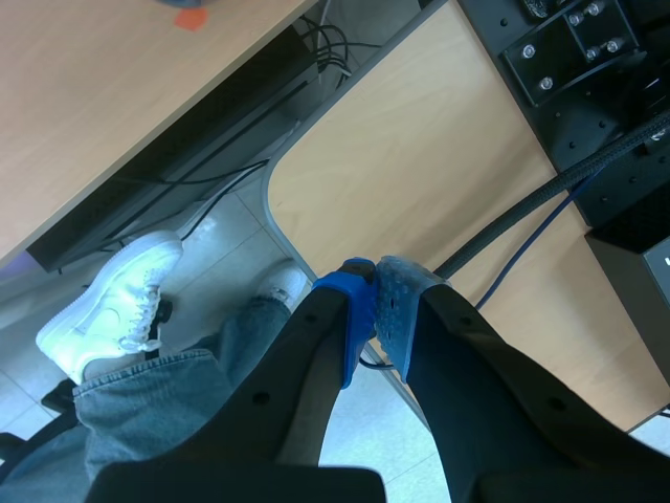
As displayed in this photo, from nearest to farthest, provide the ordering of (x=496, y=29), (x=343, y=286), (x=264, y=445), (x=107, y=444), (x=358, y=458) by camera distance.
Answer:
(x=264, y=445) < (x=343, y=286) < (x=496, y=29) < (x=107, y=444) < (x=358, y=458)

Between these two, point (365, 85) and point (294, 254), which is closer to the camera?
point (365, 85)

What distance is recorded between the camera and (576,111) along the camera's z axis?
352 millimetres

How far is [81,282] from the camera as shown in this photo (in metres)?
0.870

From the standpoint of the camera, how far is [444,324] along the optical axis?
3.60 inches

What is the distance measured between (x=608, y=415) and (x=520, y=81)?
356 millimetres

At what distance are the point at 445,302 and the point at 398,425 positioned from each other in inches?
51.72

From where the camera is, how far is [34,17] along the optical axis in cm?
34.9

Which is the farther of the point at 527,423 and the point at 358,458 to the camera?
the point at 358,458

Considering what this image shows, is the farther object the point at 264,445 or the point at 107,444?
the point at 107,444

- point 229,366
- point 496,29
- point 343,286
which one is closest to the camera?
point 343,286

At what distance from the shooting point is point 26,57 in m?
0.357

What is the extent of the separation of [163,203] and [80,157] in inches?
13.06

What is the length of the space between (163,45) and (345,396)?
1110mm

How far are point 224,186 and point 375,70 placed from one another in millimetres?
823

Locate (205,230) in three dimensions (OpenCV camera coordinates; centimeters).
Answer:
(-37.0, -8.3, 114.8)

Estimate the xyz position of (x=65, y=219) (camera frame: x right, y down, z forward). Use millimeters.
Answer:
(-368, -54, 550)

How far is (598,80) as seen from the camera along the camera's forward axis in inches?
13.48

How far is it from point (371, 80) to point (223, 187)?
0.824 m

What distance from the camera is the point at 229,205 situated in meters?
1.132

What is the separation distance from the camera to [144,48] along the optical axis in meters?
0.356

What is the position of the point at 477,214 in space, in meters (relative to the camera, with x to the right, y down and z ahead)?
(0.129, -0.042, 0.381)

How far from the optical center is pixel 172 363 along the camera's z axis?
69.1cm
